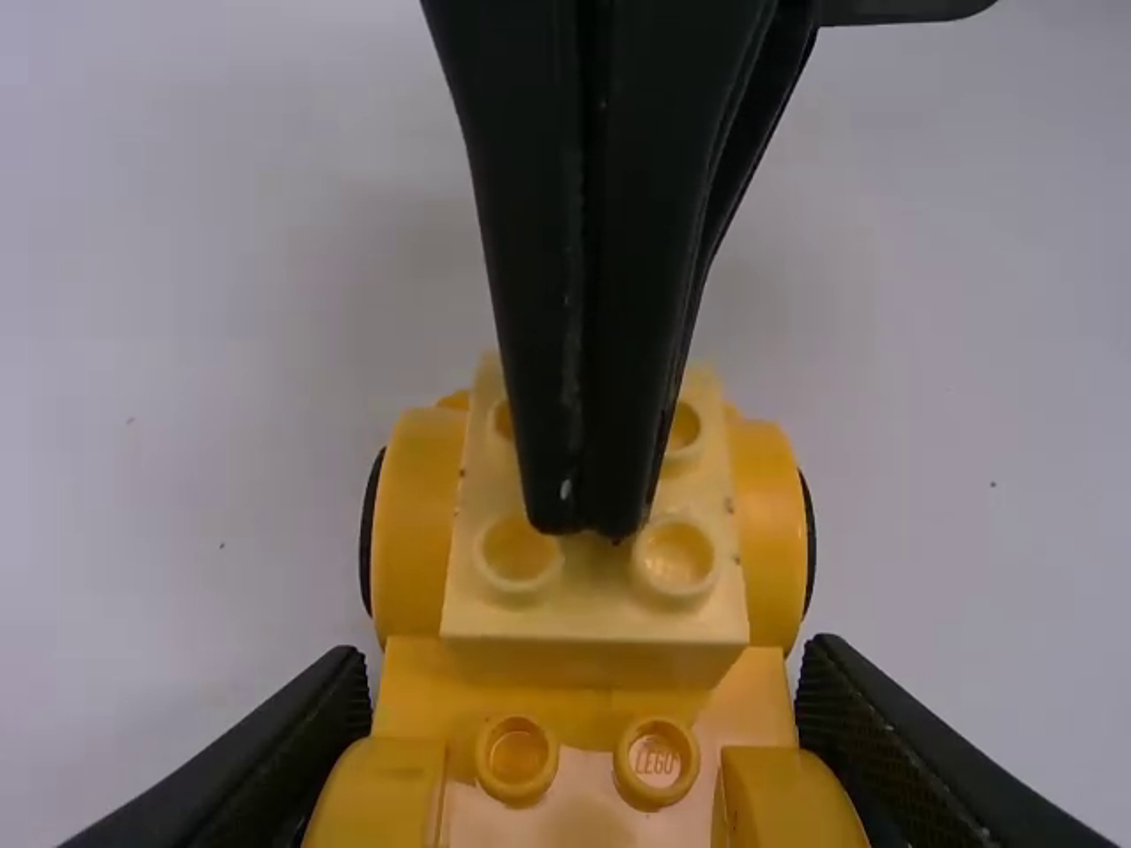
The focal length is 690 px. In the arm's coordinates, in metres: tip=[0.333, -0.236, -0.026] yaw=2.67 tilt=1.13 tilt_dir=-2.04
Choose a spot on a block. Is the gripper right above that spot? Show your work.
Block: pixel (592, 619)
Where the gripper would land: (584, 680)
Offset right in the image: about 0.002 m
Offset up in the image: about -0.002 m
Image right, in the arm's axes = (cos(yaw), sin(yaw)) = (cos(2.67), sin(2.67)) = (-0.891, 0.454)
Image up, in the arm's axes = (-sin(yaw), cos(yaw)) = (-0.454, -0.891)
Move = offset right * image right + offset up * image up = 0.002 * (-0.891, 0.454) + (-0.002) * (-0.454, -0.891) = (-0.001, 0.003) m
New position = tip + move = (0.333, -0.236) + (-0.001, 0.003) = (0.332, -0.233) m
Distance to move = sqrt((-0.001)^2 + 0.003^2) = 0.003 m
Lined up (within 0.02 m)? 0.003 < 0.02, so yes
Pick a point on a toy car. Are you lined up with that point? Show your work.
Toy car: pixel (419, 548)
Where the gripper would land: (584, 680)
Offset right in the image: about -0.020 m
Offset up in the image: about 0.010 m
Image right, in the arm's axes = (cos(yaw), sin(yaw)) = (cos(2.67), sin(2.67)) = (-0.891, 0.454)
Image up, in the arm's axes = (-sin(yaw), cos(yaw)) = (-0.454, -0.891)
Move = offset right * image right + offset up * image up = -0.020 * (-0.891, 0.454) + 0.010 * (-0.454, -0.891) = (0.013, -0.018) m
New position = tip + move = (0.333, -0.236) + (0.013, -0.018) = (0.346, -0.254) m
Distance to move = sqrt(0.013^2 + (-0.018)^2) = 0.022 m
Lined up (within 0.02 m)? 0.022 >= 0.02, so no
